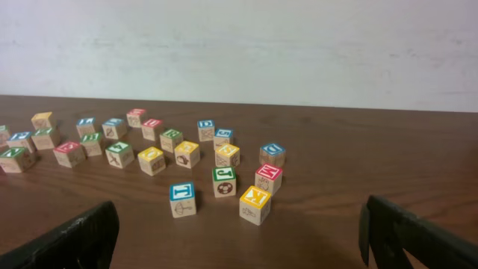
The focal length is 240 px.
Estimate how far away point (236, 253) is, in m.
0.27
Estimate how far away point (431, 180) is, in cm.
36.7
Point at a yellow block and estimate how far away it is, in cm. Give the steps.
Location: (256, 196)
Endpoints: (245, 192), (265, 201)
Size in pixels = sqrt((265 - 245)^2 + (201 - 192)^2) = 22 px
Physical size: about 2.8 cm
Depth = focal length * physical size / size in pixels = 240 * 2.8 / 22 = 30.5 cm
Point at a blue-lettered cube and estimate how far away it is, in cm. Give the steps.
Location: (272, 152)
Endpoints: (260, 152), (284, 156)
Size in pixels = sqrt((284 - 260)^2 + (156 - 152)^2) = 24 px
Physical size: about 3.9 cm
Depth = focal length * physical size / size in pixels = 240 * 3.9 / 24 = 39.0 cm
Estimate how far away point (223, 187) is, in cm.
33.2
